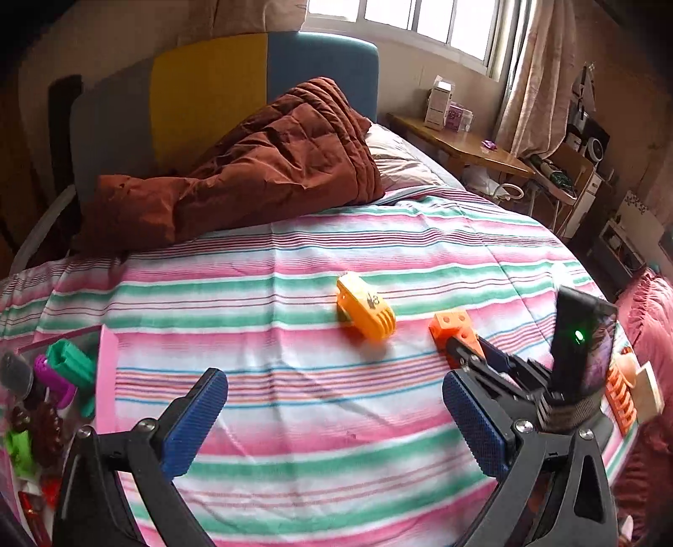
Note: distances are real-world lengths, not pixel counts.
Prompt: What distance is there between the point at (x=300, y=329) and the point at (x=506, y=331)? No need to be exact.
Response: 240 millimetres.

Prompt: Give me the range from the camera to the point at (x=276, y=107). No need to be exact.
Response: 415 millimetres.

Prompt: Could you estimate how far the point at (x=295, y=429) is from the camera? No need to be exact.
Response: 176 millimetres.

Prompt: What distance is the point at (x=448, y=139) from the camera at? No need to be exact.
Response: 764 millimetres.

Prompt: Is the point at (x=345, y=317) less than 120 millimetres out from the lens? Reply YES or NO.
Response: NO.

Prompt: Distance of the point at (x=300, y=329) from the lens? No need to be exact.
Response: 236 millimetres.

